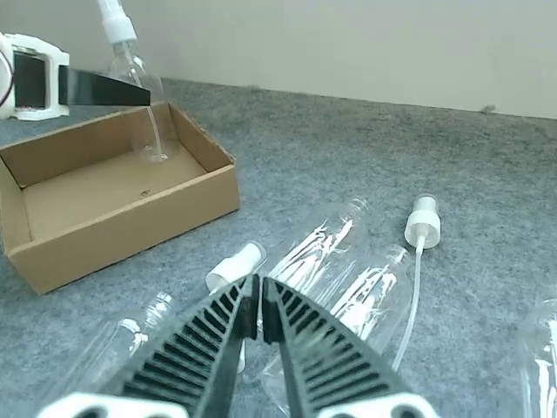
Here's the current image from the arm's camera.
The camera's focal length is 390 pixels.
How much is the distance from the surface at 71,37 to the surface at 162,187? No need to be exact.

369 millimetres

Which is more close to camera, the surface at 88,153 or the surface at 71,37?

the surface at 88,153

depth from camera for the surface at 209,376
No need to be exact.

84 millimetres

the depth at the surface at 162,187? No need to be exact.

341 millimetres

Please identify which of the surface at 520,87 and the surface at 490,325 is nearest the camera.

the surface at 490,325

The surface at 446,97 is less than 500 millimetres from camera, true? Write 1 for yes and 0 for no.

1

